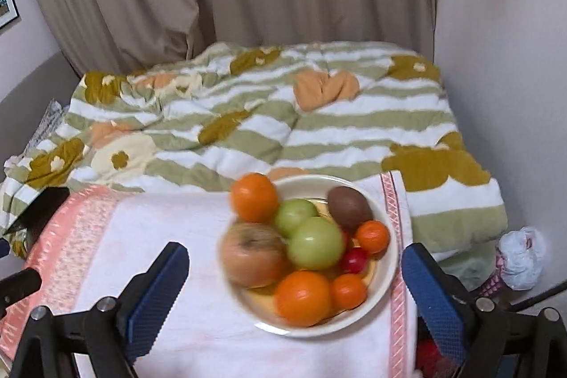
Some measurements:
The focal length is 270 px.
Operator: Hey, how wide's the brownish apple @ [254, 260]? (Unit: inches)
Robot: 2.7
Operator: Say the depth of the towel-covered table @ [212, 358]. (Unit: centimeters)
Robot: 23.9
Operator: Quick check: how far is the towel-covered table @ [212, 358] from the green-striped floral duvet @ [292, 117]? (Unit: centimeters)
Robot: 66.1
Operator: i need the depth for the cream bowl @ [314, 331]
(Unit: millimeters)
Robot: 221
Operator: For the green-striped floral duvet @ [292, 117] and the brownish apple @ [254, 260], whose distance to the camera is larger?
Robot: green-striped floral duvet
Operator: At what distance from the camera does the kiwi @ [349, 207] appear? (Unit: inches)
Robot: 11.4
